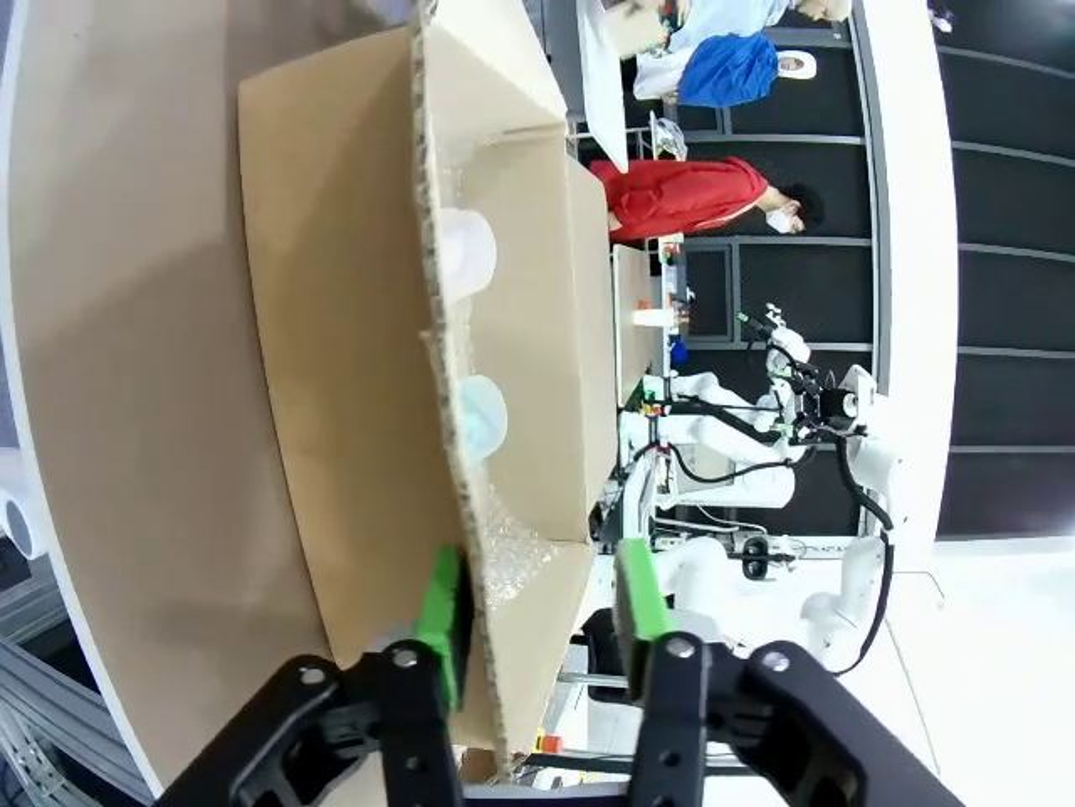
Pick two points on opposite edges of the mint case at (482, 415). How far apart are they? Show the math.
True size ≈ 6.1 cm
Edge pixels: (476, 374), (488, 456)
Size in pixels = sqrt((488 - 476)^2 + (456 - 374)^2) = 83 px
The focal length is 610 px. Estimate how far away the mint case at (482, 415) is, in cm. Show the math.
Depth = focal length * true size / size in pixels = 610 * 6.1 / 83 = 44.8 cm
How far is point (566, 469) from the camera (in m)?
0.501
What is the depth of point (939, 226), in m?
3.920
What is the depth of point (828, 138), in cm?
424.1
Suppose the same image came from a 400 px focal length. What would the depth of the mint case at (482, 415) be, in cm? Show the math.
Depth = focal length * true size / size in pixels = 400 * 6.1 / 83 = 29.4 cm
